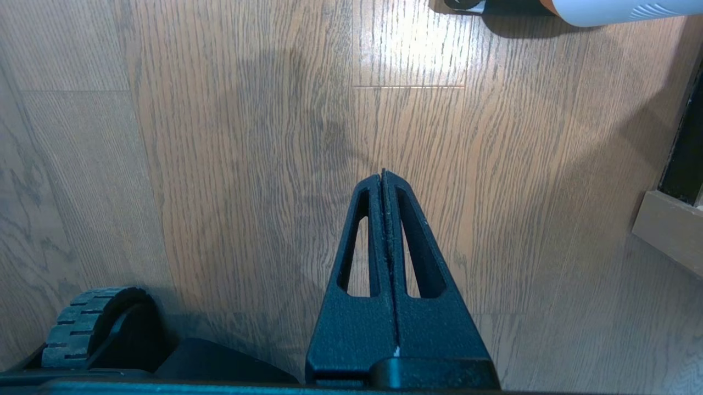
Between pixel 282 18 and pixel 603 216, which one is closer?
pixel 282 18

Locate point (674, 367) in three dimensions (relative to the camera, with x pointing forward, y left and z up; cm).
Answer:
(55.8, -52.6, -27.8)

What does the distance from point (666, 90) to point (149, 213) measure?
2.121 feet

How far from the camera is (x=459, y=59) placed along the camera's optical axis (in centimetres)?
38.8

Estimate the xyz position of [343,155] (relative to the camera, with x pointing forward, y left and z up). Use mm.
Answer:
(424, 8, 50)

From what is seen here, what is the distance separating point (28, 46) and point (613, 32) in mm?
642

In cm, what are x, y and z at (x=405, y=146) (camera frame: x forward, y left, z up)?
(42.0, -6.5, 6.0)

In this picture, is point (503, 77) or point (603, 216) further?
point (603, 216)

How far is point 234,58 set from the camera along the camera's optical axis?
0.387 meters

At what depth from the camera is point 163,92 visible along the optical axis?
399 mm

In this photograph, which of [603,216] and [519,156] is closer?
[519,156]

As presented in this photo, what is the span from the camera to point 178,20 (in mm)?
373

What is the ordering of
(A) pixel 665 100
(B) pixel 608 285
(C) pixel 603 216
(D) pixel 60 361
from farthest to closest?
(B) pixel 608 285 > (C) pixel 603 216 > (A) pixel 665 100 > (D) pixel 60 361

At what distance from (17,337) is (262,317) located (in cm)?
37.6

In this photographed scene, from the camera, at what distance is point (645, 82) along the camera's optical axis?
15.72 inches

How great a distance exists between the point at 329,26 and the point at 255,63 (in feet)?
0.299

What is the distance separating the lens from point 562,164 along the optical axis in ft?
1.418

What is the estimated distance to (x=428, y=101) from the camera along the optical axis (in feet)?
1.321

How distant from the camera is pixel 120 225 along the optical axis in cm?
45.8

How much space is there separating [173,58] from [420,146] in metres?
0.295

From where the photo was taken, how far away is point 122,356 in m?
0.417

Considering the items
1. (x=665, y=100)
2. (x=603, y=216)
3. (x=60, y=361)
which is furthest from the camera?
(x=603, y=216)

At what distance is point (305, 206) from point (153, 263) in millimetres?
228
